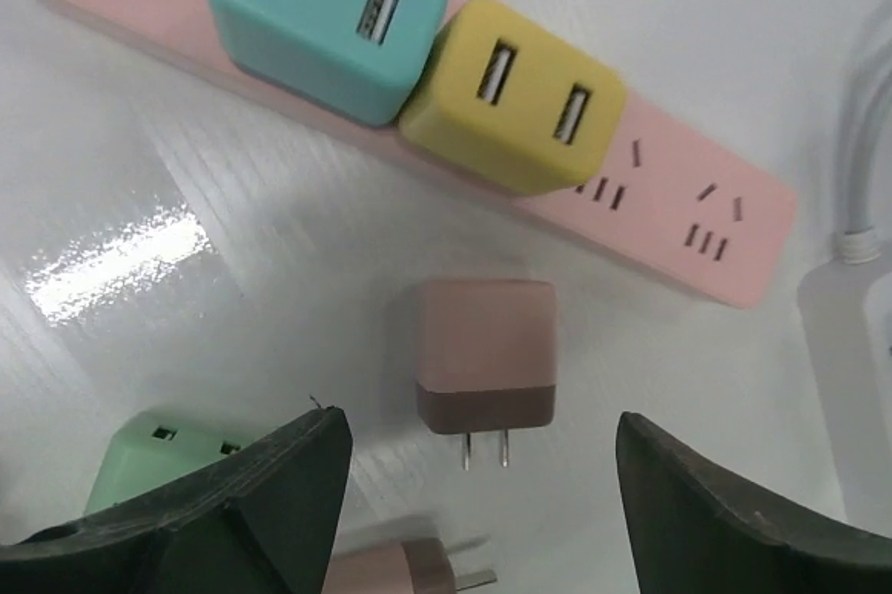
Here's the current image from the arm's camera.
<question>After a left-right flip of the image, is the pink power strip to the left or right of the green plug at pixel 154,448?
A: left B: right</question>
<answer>A: left</answer>
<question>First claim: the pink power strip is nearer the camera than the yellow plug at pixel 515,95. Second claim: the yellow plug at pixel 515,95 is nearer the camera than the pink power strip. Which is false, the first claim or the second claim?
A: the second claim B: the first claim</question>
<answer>B: the first claim</answer>
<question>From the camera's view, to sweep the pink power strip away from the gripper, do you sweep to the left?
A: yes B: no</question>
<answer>B: no</answer>
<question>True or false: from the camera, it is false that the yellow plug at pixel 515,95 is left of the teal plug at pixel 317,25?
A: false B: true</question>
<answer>B: true</answer>
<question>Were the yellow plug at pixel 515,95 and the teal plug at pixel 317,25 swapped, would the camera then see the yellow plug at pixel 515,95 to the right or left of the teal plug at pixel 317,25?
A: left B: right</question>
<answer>A: left</answer>
